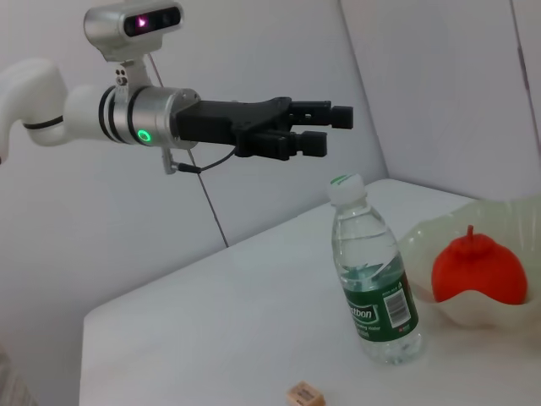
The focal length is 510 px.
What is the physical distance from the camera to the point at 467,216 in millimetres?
597

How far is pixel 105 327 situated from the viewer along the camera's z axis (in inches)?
30.31

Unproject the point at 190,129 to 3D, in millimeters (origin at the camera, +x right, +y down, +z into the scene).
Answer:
(-74, -64, 441)

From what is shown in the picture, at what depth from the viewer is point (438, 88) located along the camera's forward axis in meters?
0.742

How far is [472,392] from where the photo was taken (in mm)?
415

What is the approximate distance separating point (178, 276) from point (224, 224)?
5.00 inches

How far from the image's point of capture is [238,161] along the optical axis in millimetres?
914

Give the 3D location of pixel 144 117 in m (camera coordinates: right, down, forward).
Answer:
(-0.116, -0.076, 0.452)

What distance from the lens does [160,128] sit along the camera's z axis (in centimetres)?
44.7

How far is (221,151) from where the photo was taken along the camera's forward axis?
2.953 feet

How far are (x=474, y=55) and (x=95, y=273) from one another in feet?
2.184

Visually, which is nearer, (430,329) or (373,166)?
(430,329)

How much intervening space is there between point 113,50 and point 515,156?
0.495 meters

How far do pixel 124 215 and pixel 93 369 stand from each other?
28.2 cm

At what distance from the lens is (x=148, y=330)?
71.4 cm

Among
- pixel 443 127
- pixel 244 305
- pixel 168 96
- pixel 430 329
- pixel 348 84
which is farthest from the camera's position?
pixel 348 84

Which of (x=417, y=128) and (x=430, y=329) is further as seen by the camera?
(x=417, y=128)
